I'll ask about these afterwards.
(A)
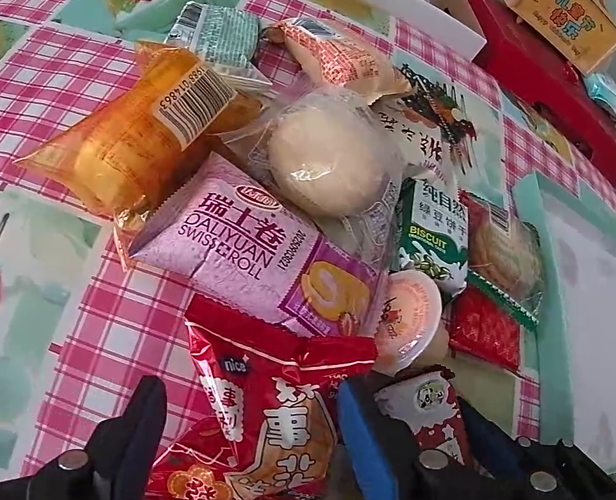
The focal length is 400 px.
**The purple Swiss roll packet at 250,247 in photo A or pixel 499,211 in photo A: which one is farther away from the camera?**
pixel 499,211 in photo A

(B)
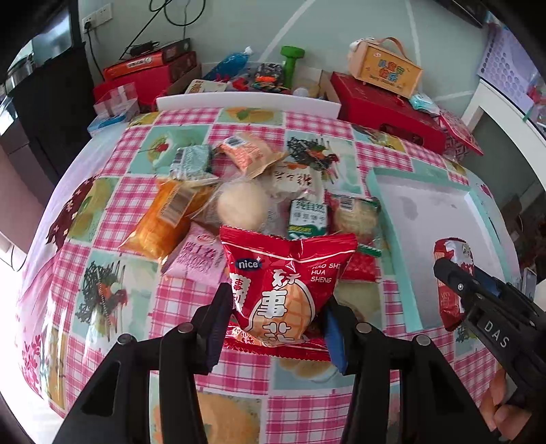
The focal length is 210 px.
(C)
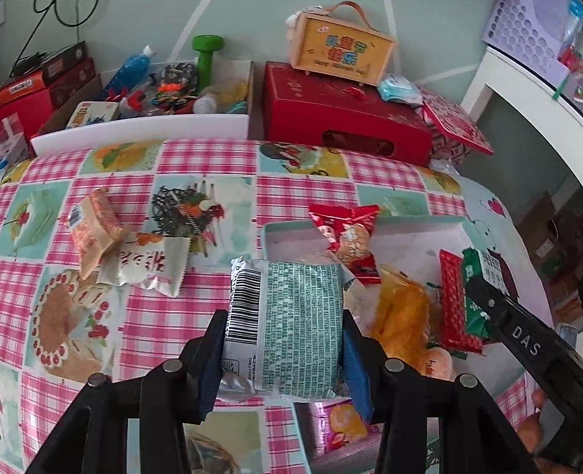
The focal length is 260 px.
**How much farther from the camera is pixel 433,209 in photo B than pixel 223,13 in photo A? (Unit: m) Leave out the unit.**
0.062

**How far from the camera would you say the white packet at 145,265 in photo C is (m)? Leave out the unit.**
0.206

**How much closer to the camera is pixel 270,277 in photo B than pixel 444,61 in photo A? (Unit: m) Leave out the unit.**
0.231

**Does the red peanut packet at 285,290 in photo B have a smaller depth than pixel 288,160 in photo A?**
yep

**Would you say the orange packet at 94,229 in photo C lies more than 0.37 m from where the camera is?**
nope

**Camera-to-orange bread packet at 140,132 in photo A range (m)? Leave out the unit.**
0.132

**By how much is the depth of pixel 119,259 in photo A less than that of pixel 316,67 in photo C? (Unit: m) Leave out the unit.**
0.313

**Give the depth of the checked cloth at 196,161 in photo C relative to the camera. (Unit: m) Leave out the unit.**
0.298

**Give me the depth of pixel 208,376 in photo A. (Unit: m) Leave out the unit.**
0.113

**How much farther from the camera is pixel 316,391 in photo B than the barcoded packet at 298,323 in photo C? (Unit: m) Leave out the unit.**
0.054

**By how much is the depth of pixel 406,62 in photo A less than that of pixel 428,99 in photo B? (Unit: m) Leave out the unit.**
0.113

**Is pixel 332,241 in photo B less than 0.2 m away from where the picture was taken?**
yep

